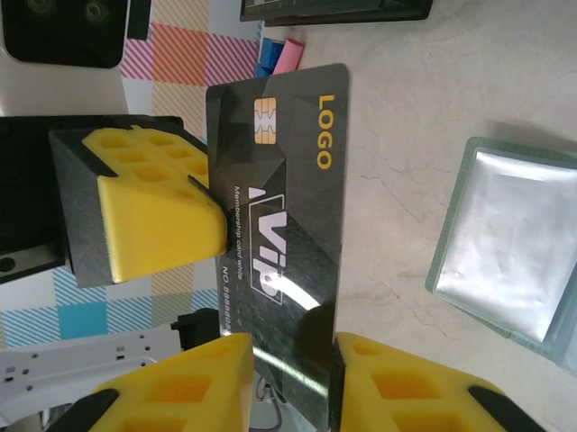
- the black credit card located at [280, 180] observed depth: 8.7 cm
- Euclidean distance the black credit card located at [280, 180] to the surface at [307, 202]: 1.0 cm
- 3D dist the surface at [478, 254] to the surface at [501, 263]: 1.3 cm
- the surface at [501, 263] distance to camera: 20.0 cm
- the surface at [307, 202] depth from viewpoint: 8.1 cm
- farther from lens, the surface at [311, 404] or the surface at [478, 254]: The surface at [478, 254]
- estimated depth of the surface at [21, 72]: 12.9 cm
